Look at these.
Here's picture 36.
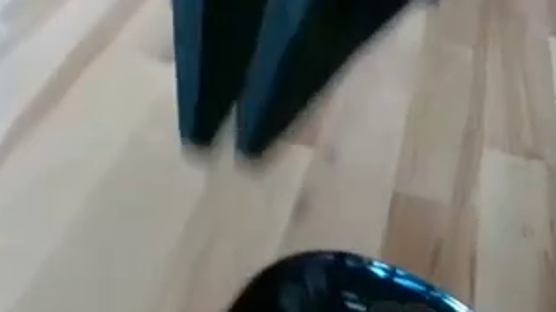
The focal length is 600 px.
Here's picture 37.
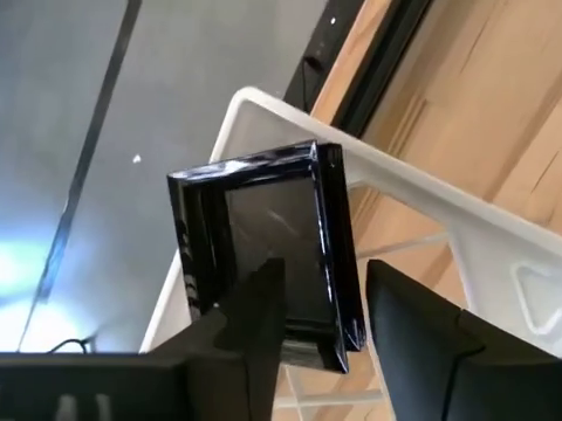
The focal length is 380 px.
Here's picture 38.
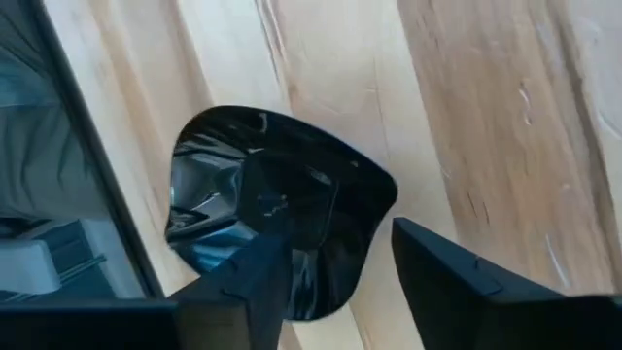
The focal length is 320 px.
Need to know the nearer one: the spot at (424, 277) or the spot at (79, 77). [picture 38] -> The nearer to the camera, of the spot at (424, 277) and the spot at (79, 77), is the spot at (424, 277).
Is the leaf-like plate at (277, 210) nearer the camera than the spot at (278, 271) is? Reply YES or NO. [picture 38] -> NO.
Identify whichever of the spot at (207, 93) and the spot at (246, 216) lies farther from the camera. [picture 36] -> From the camera's viewpoint, the farther of the spot at (207, 93) and the spot at (246, 216) is the spot at (246, 216).
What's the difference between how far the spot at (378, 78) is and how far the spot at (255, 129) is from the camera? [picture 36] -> Measured from the camera, the spot at (378, 78) sits behind the spot at (255, 129) by 7.9 inches.
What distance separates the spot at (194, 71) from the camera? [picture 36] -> From where the picture was taken, the spot at (194, 71) is about 7.2 inches away.
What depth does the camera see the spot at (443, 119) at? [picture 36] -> Looking through the camera, the spot at (443, 119) is about 13.5 inches away.
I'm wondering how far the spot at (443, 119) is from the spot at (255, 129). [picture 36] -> distance from the spot at (255, 129) to the spot at (443, 119) is roughly 7.9 inches
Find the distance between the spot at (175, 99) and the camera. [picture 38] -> Looking through the camera, the spot at (175, 99) is about 5.9 inches away.
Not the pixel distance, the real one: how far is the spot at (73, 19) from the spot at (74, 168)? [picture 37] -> The distance from the spot at (73, 19) to the spot at (74, 168) is 24.7 inches.
